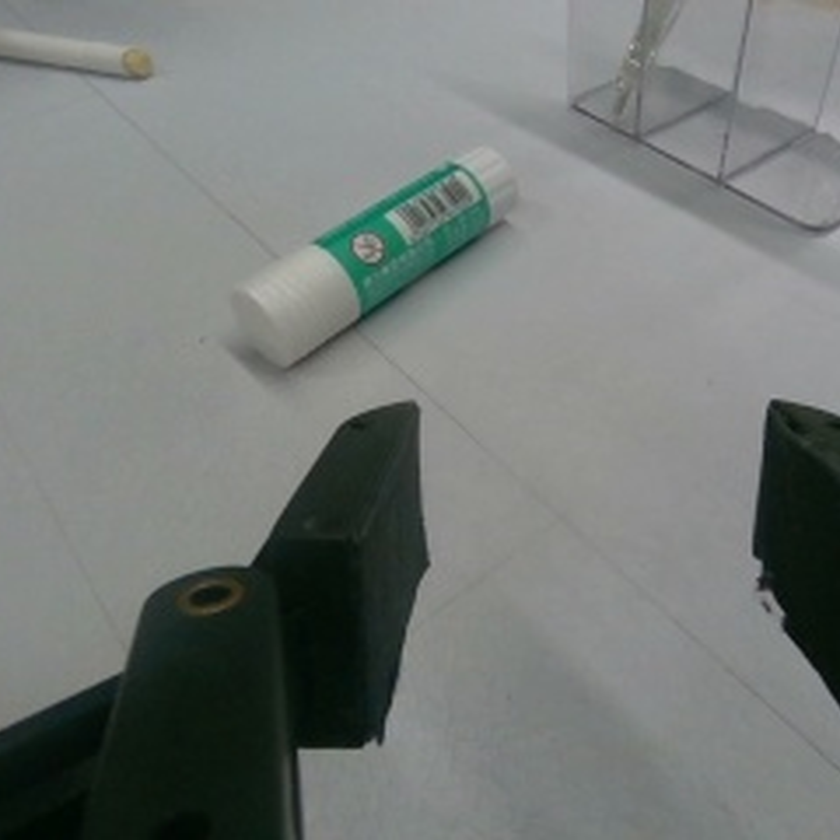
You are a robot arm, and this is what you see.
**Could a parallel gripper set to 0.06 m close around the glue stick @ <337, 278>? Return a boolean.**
True

